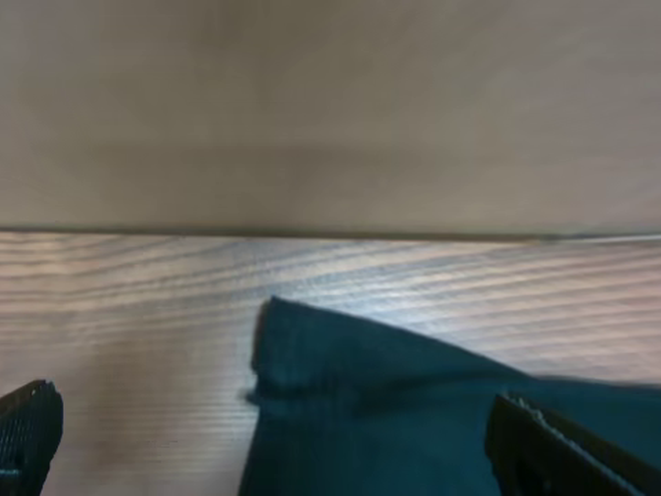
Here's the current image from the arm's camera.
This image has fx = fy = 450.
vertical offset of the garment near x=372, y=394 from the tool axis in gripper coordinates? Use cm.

It's 9.7 centimetres down.

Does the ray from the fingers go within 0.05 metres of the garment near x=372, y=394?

no

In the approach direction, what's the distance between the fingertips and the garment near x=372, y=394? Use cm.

10.3 centimetres more.

